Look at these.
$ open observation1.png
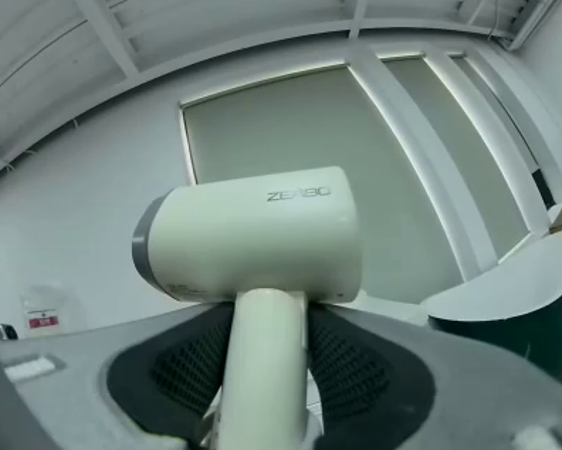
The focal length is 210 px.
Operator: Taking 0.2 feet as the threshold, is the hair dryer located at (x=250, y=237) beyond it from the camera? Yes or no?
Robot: yes
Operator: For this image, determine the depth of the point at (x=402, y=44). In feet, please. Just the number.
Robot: 4.8
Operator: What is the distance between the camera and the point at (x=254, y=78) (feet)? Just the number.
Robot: 5.0
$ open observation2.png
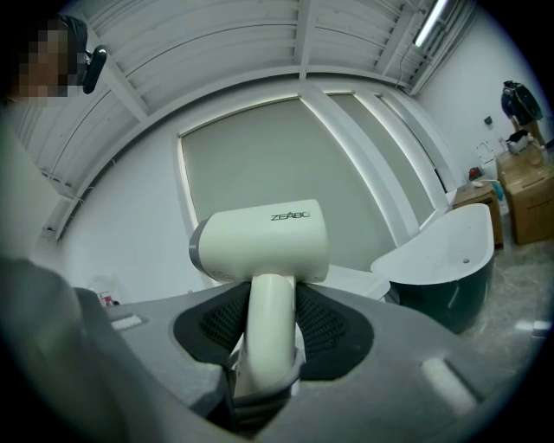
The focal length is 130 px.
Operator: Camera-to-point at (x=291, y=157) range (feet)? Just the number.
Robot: 3.6
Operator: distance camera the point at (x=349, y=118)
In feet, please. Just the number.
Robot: 3.4
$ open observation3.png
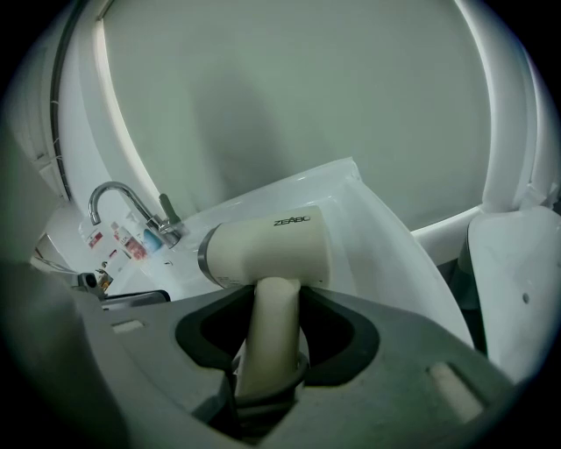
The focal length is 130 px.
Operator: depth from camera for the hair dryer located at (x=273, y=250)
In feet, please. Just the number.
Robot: 0.3
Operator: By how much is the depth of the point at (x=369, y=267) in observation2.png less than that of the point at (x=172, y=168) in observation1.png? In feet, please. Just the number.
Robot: 1.2
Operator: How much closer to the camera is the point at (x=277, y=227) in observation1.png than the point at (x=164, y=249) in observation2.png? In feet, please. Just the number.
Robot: 2.1
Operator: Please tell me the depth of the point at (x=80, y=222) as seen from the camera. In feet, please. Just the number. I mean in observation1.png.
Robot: 4.1
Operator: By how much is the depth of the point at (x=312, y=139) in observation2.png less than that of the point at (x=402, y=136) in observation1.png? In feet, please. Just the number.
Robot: 0.9
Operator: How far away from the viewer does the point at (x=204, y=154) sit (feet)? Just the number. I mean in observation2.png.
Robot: 3.6
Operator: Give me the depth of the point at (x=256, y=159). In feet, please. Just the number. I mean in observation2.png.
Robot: 3.6
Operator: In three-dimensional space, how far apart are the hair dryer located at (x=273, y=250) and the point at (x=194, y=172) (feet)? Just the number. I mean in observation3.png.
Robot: 1.6
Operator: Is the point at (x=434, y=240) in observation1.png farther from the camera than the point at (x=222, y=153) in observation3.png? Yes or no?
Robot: yes
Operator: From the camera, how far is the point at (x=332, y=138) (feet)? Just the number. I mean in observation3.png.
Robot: 1.0
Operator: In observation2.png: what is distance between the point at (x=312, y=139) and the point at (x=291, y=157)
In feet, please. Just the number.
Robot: 1.1
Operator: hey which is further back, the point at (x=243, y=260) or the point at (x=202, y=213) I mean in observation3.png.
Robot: point at (x=202, y=213)
